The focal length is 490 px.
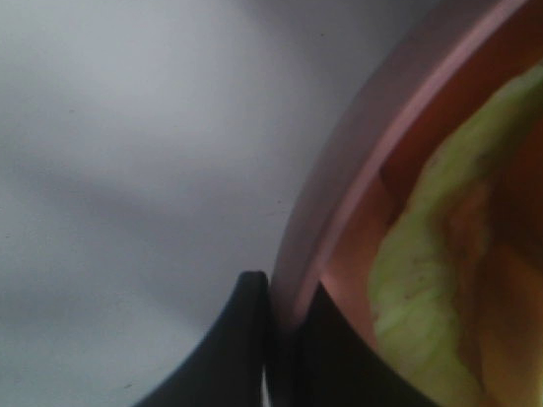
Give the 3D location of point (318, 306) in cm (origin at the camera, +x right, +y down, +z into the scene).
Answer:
(0.9, 2.0, 9.7)

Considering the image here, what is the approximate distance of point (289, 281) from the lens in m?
0.097

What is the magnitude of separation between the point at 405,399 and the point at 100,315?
19.5cm

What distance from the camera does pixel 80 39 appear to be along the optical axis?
0.589 ft

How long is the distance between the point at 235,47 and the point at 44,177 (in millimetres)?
93

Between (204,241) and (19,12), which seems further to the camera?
(204,241)

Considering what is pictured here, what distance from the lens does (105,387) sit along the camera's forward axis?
25.6 centimetres

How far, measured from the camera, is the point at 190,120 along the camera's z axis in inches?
8.30

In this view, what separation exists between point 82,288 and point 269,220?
3.66 inches

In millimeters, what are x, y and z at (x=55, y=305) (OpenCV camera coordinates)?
(-96, 45, 223)

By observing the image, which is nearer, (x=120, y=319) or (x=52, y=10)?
(x=52, y=10)

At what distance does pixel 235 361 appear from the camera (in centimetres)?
7.9

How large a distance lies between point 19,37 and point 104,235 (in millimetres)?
87

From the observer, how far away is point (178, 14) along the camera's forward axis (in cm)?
19.0

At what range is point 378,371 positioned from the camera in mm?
77

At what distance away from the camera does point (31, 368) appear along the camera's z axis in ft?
0.761

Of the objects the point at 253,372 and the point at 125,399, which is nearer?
the point at 253,372
